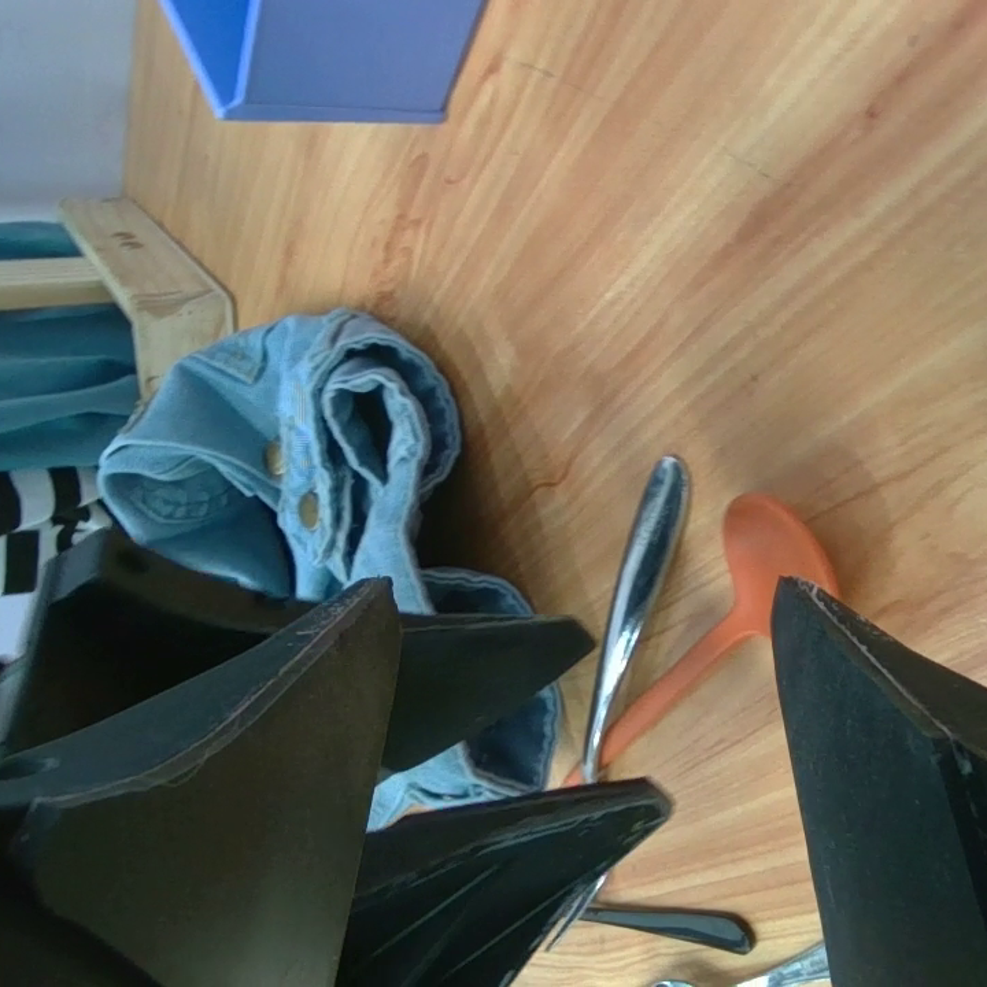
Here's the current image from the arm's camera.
[request] How far left or right of the fingertips is the orange spoon at x=769, y=543?
[reply] Looks like 4.5 centimetres right.
[request] Where's the denim garment at x=221, y=477 relative to the claw, left or right?
[reply] Left, I think.
[request] How far forward is the orange spoon at x=769, y=543, measured from the fingertips along where the gripper points?
[reply] Approximately 4.5 centimetres.
[request] How far ahead of the fingertips, along the gripper's axis, is the denim garment at x=221, y=477?
[reply] 20.9 centimetres along the approach axis.
